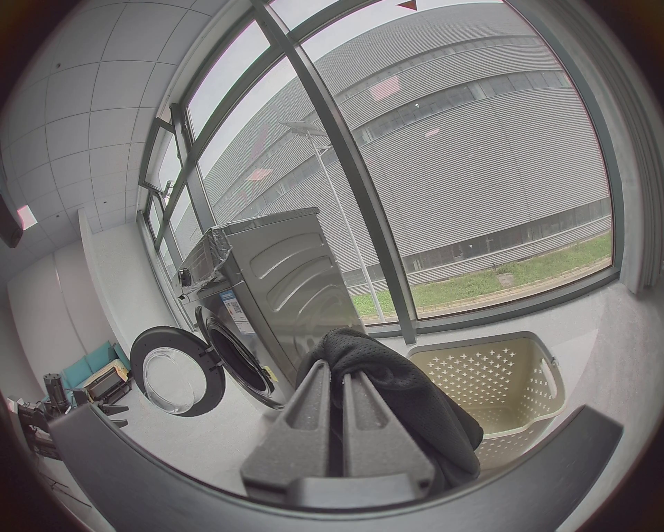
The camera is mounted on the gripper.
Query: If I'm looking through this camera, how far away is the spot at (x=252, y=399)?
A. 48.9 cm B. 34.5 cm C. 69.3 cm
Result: C
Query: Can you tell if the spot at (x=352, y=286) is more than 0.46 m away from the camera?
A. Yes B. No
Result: A
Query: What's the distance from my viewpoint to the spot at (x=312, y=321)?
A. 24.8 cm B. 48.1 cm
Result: B
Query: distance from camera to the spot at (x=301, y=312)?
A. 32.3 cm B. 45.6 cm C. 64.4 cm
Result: B
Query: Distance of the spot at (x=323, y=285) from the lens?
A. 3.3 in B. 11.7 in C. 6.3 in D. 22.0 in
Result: D
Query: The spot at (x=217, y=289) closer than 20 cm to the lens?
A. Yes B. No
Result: B
